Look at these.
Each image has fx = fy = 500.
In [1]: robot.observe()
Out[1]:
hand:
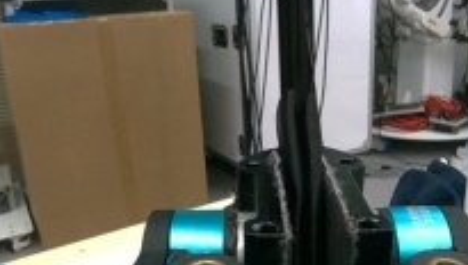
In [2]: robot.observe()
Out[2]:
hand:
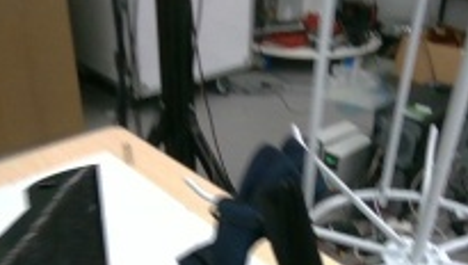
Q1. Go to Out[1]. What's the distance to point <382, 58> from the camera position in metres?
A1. 3.18 m from the camera.

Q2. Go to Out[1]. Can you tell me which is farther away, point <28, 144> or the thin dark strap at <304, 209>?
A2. I think point <28, 144>.

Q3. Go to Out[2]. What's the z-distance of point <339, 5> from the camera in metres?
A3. 3.31 m, roughly.

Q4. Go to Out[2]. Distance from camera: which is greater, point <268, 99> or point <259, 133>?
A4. Point <268, 99>.

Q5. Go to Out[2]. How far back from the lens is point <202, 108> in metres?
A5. 2.64 m from the camera.

